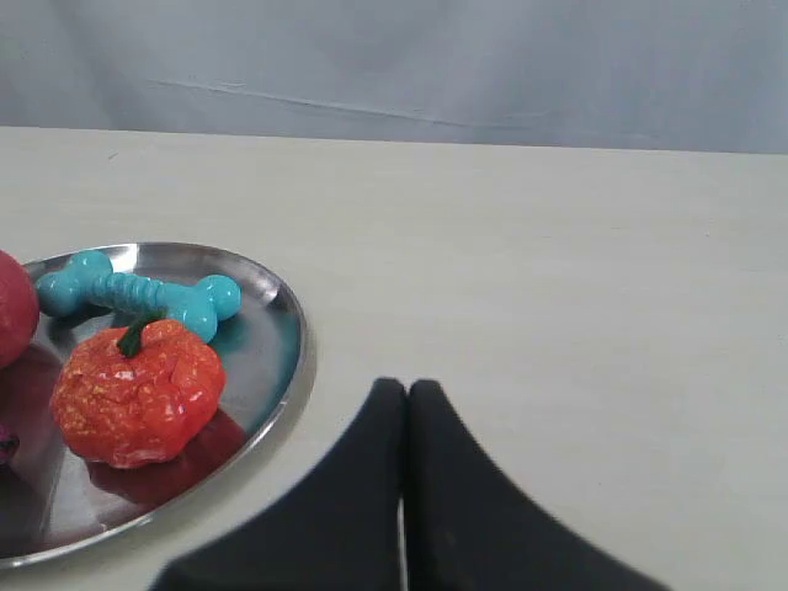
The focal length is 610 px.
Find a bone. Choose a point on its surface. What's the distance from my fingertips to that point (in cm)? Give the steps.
Where the fingertips would meet: pixel (400, 441), depth: about 12.0 cm
Bone: pixel (138, 296), depth: about 40.3 cm
Ahead = object depth - fingertip depth = 40.3 - 12.0 = 28.3 cm
Right of the fingertips: about -16.9 cm
Down from the fingertips: about -1.7 cm
Total distance = sqrt(ahead^2 + right^2 + down^2) = sqrt(28.3^2 + (-16.9)^2 + (-1.7)^2) = 33.0 cm
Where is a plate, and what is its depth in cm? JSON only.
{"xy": [277, 352], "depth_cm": 38.5}
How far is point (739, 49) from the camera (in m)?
0.835
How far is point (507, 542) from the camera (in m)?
0.065
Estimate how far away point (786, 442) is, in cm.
33.2
